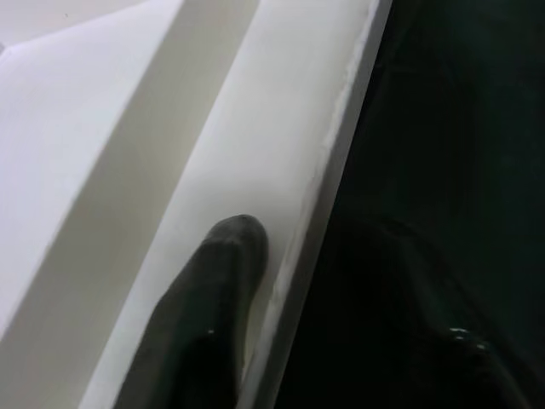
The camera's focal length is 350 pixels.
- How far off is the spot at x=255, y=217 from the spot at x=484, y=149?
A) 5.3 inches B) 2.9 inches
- B) 2.9 inches
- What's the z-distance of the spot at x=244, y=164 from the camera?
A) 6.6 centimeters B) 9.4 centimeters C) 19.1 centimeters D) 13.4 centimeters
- D) 13.4 centimeters
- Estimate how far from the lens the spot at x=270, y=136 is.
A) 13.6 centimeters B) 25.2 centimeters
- A) 13.6 centimeters
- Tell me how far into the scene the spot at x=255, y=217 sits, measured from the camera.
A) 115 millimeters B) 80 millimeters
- A) 115 millimeters
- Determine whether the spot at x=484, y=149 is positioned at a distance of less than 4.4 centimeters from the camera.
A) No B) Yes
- A) No
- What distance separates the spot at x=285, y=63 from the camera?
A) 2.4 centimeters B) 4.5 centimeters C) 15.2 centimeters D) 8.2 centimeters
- C) 15.2 centimeters
